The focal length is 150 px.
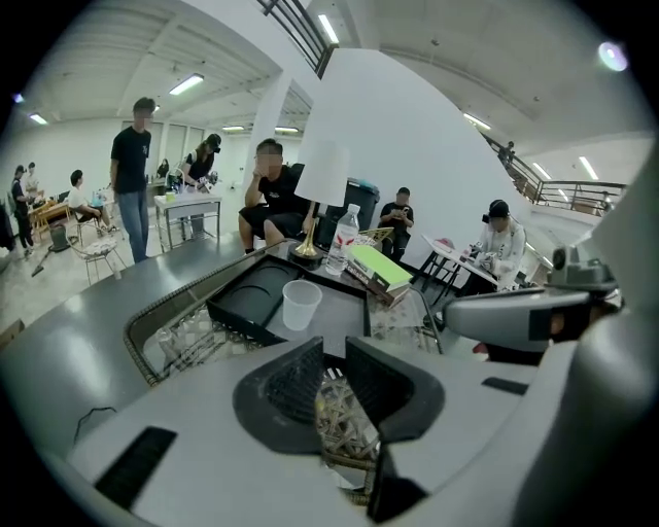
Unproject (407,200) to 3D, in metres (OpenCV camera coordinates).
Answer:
(1.098, -0.917, 2.049)

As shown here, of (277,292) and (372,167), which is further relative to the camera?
(372,167)

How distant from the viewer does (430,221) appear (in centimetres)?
221.2

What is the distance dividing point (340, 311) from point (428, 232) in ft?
8.348

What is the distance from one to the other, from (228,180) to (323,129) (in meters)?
4.617

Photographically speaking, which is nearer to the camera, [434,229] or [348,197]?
[348,197]

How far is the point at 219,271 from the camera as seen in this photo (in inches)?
13.65

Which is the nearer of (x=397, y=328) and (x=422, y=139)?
(x=397, y=328)

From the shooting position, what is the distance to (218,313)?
0.742 ft

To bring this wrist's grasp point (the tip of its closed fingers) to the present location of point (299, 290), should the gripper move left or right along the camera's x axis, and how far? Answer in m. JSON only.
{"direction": "left", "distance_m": 0.070}

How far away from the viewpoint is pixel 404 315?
42.4 cm

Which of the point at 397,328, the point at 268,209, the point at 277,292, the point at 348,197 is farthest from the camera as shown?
the point at 348,197

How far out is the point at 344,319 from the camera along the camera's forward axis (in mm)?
337

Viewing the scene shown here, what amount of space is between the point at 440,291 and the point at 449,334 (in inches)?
37.30

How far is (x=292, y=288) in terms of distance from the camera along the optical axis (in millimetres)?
279

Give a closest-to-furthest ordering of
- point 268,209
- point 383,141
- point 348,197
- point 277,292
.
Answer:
point 277,292 → point 268,209 → point 348,197 → point 383,141

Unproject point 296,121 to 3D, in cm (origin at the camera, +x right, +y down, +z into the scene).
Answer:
(-100.1, -396.4, 342.2)

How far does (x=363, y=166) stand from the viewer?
2223mm

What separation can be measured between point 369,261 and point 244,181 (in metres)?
2.276

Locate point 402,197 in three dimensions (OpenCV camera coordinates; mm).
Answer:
(1013, -953, 2037)

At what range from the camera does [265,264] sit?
1.291 ft

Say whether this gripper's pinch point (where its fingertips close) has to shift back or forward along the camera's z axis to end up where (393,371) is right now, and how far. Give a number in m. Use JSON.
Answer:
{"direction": "back", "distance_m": 0.052}

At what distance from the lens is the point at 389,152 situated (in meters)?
2.042

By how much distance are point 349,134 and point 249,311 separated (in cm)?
288.6

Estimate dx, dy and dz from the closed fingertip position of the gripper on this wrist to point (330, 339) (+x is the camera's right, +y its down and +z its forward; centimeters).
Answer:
(-1.1, 9.3, 17.2)

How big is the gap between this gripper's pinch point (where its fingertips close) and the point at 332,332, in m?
0.205

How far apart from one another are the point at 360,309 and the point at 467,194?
283.1cm
